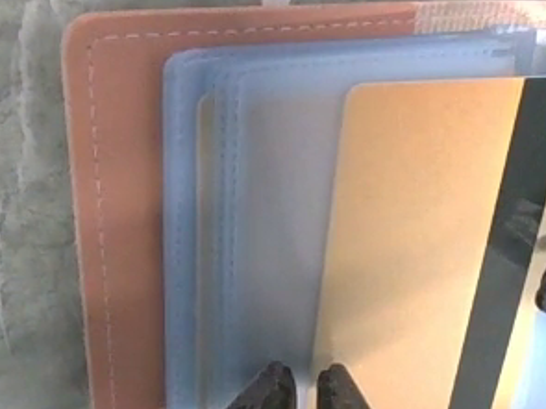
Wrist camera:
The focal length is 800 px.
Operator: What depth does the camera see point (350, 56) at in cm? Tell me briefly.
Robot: The distance between the lens and point (350, 56) is 13.7 cm.
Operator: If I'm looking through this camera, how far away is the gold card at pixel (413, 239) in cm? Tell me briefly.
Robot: The distance from the camera to the gold card at pixel (413, 239) is 15.4 cm.
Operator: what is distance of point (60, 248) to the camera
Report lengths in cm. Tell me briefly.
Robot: Relative to the camera, point (60, 248) sits at a depth of 13.4 cm.
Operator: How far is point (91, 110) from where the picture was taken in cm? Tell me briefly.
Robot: Relative to the camera, point (91, 110) sits at a depth of 12.7 cm.
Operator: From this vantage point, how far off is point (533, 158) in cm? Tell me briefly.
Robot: The estimated depth of point (533, 158) from the camera is 15.7 cm.
